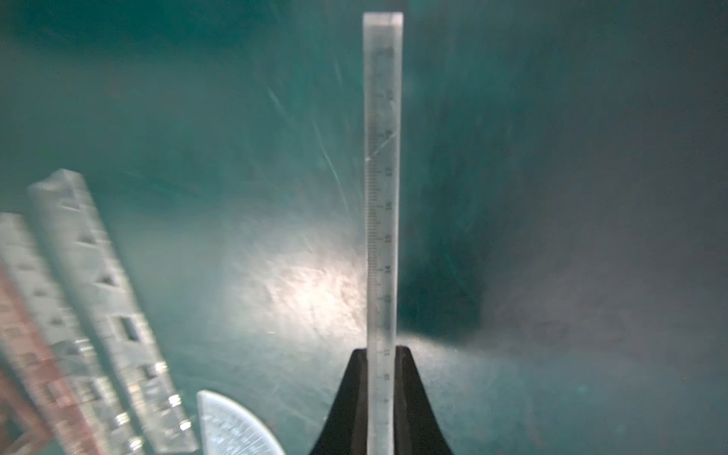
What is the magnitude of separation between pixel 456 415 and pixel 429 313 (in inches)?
1.96

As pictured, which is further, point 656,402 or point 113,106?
point 113,106

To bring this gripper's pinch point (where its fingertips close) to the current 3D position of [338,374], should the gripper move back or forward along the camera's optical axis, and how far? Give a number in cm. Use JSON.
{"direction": "forward", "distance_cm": 3.4}

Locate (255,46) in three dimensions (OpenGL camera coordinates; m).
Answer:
(-0.048, 0.070, -0.109)

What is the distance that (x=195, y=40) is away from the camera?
11.3cm

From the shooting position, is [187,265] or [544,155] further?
[187,265]

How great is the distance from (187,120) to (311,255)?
0.275 ft

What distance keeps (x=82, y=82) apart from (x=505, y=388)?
246 millimetres

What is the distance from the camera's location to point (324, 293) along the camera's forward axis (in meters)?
0.123

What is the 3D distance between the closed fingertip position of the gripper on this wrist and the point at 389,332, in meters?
0.022

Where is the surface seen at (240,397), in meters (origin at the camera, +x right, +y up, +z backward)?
(-0.073, -0.092, -0.144)

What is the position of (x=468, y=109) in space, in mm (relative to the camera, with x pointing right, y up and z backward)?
(38, 41, -98)

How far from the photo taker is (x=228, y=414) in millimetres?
148

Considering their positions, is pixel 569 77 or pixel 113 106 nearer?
pixel 569 77

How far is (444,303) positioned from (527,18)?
105 mm

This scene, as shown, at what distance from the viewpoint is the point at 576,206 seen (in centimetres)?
9.6

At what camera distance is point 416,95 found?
3.95 inches

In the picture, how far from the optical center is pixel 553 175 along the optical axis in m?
0.096

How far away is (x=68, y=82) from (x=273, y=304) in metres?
0.148

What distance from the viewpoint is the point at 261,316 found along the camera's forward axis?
13.2 centimetres

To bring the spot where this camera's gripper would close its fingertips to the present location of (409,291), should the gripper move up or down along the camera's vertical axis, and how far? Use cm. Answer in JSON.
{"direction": "up", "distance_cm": 2.2}

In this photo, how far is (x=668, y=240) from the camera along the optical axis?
3.64 inches

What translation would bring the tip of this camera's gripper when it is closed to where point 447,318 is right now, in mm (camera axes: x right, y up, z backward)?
(34, 11, -18)

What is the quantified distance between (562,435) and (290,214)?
15.3 centimetres

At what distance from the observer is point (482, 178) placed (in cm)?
10.1
